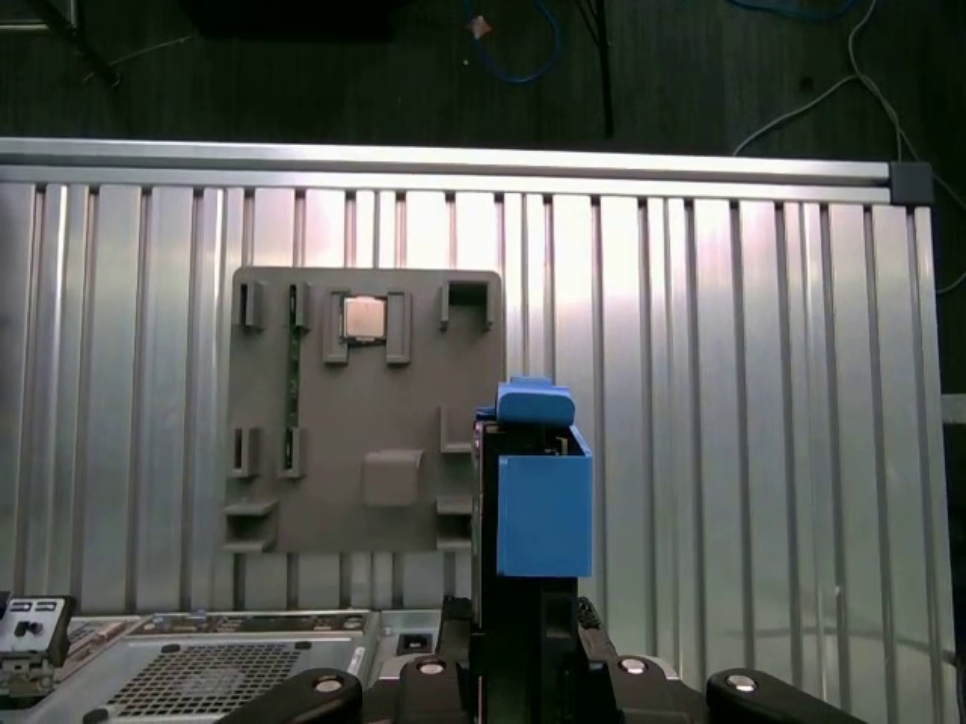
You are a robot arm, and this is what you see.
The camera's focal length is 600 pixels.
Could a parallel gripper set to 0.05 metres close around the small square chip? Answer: yes
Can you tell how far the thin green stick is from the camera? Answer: 0.447 metres
